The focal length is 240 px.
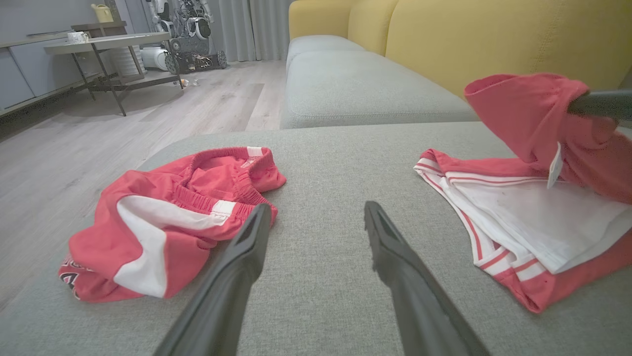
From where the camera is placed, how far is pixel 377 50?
1601mm

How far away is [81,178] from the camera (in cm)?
102.7

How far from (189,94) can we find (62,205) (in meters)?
1.46

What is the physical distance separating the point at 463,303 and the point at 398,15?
1553mm

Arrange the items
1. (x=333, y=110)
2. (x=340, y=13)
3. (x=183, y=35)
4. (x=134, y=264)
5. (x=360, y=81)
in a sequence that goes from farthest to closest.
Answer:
(x=183, y=35)
(x=340, y=13)
(x=360, y=81)
(x=333, y=110)
(x=134, y=264)

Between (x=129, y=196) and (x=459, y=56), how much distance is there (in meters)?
1.00

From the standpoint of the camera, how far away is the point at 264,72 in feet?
8.88

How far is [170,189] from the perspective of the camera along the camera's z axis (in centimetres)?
26.4

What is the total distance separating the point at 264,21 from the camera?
3148 millimetres

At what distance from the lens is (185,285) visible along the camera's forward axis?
0.606ft

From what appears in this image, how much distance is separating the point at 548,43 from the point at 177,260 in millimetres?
831

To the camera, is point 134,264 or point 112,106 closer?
point 134,264

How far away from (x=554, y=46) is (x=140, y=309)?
883mm

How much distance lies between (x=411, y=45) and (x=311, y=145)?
1085mm

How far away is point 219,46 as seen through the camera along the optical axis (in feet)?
10.64

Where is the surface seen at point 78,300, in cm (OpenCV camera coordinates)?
(-20.6, 9.7, 19.8)

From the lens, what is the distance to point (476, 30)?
2.367 ft

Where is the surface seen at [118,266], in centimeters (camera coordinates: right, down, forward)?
(-14.6, 5.8, 17.3)

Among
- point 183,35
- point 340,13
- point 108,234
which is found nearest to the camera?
point 108,234

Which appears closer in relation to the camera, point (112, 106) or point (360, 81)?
point (360, 81)

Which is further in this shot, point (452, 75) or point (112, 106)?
point (112, 106)

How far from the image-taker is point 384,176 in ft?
1.03

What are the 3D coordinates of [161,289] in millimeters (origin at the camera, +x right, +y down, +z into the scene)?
(-111, 73, 170)
